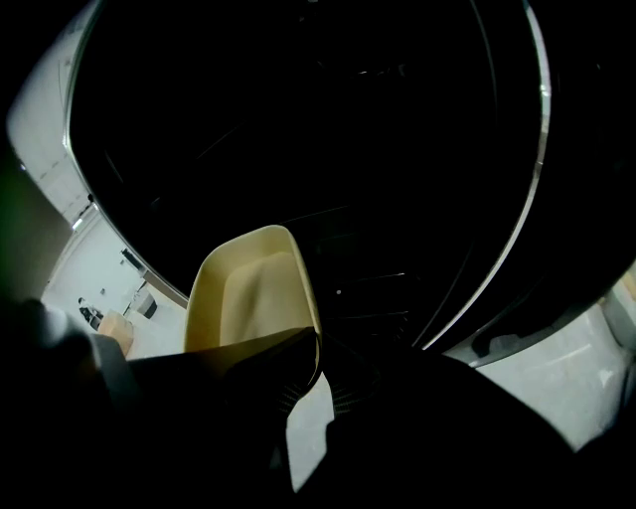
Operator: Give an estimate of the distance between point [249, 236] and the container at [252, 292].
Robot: Around 64 mm.
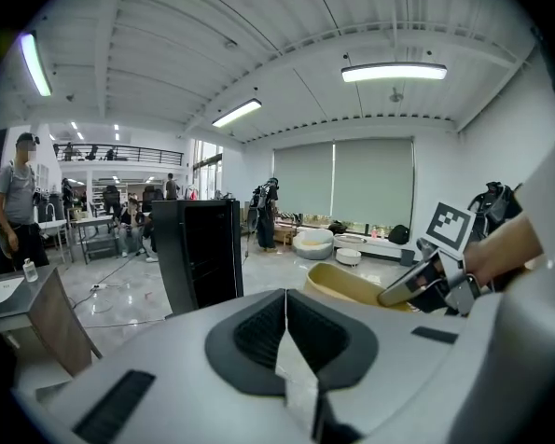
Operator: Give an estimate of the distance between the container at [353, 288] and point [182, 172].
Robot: Around 9182 mm.
